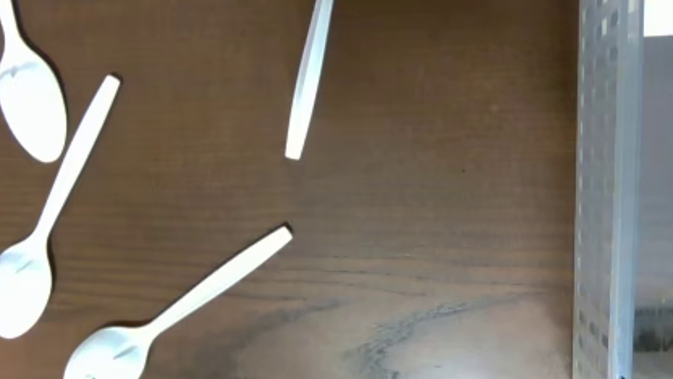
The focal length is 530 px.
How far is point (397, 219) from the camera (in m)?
0.285
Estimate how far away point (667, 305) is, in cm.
27.6
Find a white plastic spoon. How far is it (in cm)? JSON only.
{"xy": [31, 102], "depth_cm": 29.3}
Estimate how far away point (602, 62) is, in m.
0.221
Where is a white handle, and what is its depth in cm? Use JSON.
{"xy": [78, 149], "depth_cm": 29.5}
